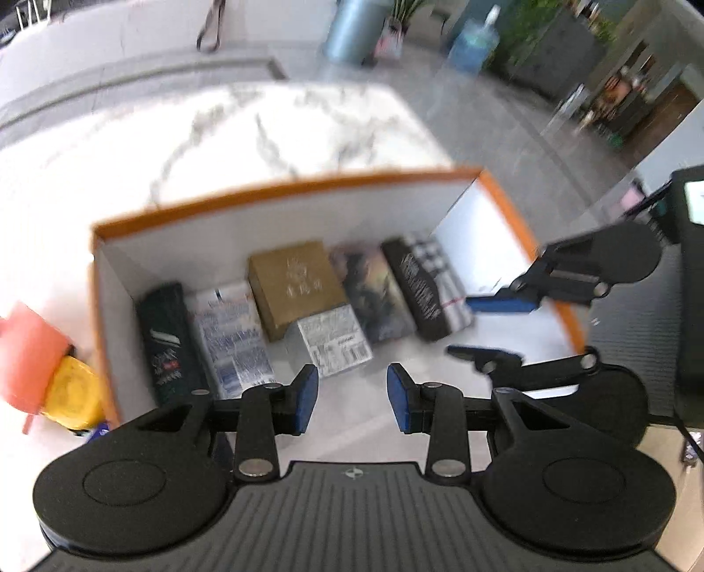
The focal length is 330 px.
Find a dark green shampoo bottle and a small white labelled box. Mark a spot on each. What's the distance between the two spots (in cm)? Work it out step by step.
Dark green shampoo bottle: at (167, 343), depth ≈ 19.7 cm
Small white labelled box: at (337, 341), depth ≈ 22.2 cm
Difference in the image plane ≈ 11.5 cm
Depth difference = 22.2 - 19.7 = 2.5 cm
Total distance = sqrt(difference in the image plane^2 + depth difference^2) = sqrt(11.5^2 + 2.5^2) = 11.8 cm
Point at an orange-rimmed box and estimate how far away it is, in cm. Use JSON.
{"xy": [282, 194], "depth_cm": 19.0}
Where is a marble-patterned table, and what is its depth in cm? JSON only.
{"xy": [264, 128], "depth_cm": 36.3}
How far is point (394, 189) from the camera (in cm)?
23.9
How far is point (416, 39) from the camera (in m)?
1.78
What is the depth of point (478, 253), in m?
0.29
